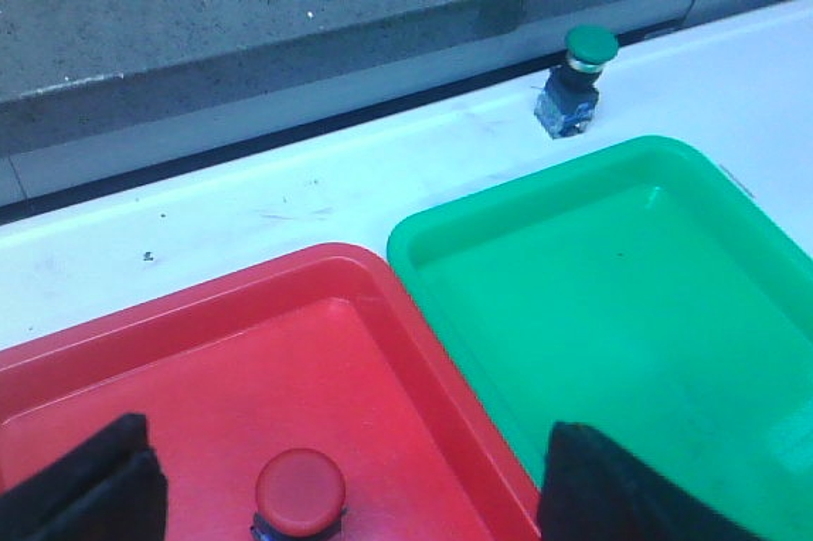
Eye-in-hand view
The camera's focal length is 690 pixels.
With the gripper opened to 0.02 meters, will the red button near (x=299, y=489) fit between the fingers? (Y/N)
N
